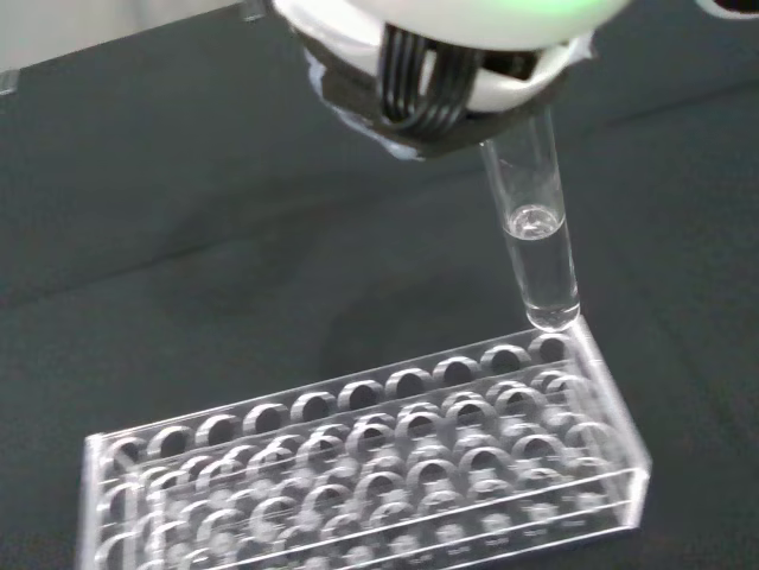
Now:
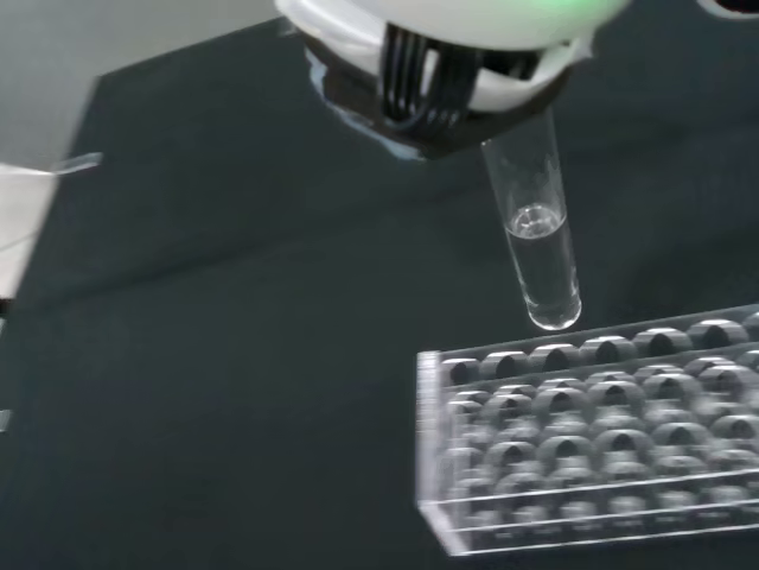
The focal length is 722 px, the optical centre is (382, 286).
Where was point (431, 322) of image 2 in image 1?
[139, 394]
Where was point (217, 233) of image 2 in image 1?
out of view
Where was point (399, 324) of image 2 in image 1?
[106, 399]
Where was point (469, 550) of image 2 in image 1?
out of view
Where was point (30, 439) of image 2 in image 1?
out of view
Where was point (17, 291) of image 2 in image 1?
out of view
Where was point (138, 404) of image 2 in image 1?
out of view
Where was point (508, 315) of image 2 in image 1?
[216, 380]
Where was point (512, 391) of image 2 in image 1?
[207, 461]
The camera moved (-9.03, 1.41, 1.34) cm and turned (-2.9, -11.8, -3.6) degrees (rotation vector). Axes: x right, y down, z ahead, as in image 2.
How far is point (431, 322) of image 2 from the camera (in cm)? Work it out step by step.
Same point in image 1: (139, 394)
Lens distortion: small
Corrected for the turn = (139, 394) rotated by (2.9, 11.8, 3.6) degrees = (292, 343)
Disparity in x = 292 − 431 = -139 px
Pixels from centre = 292 − 382 = -90 px
Depth = (focal length × move right − pixels from centre × move ahead) ÷ disparity = (722 × (-9.03) − (-90) × 1.34) ÷ (-139) = (-6519.66 − (-120.6)) ÷ (-139) = -6399.06 ÷ (-139) = 46.0 cm
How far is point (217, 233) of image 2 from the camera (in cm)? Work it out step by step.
Same point in image 1: out of view, so can't triangulate
Depth ≈ 58.8 cm
